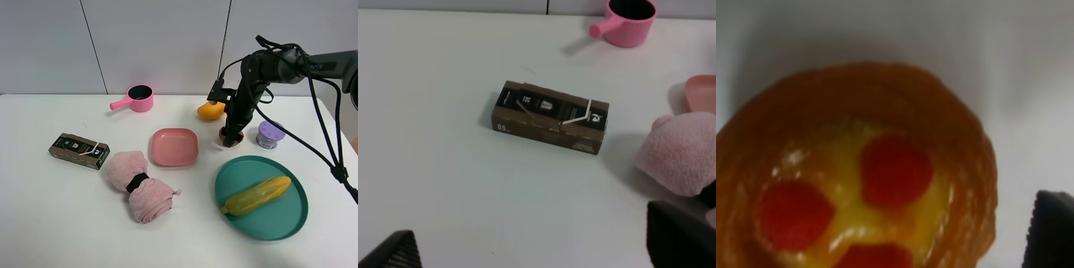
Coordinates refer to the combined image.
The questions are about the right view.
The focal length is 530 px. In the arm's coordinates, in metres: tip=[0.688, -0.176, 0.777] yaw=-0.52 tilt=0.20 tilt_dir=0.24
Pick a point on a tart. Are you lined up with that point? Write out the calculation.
Tart: at (847, 189)
Spot straight below the gripper: (846, 236)
Gap right in the image ≈ 0.000 m
Gap up in the image ≈ 0.012 m
Image right, in the arm's axes = (cos(yaw), sin(yaw)) = (cos(-0.52), sin(-0.52)) = (0.868, -0.497)
Image up, in the arm's axes = (-sin(yaw), cos(yaw)) = (0.497, 0.868)
Move = gap right × image right + gap up × image up = 0.000 × (0.868, -0.497) + 0.012 × (0.497, 0.868) = (0.006, 0.010) m
New position = tip + move = (0.688, -0.176) + (0.006, 0.010) = (0.694, -0.166) m
Distance to move = √(0.006² + 0.010²) = 0.012 m
Lined up (within 0.02 m)? 0.012 < 0.02, so yes
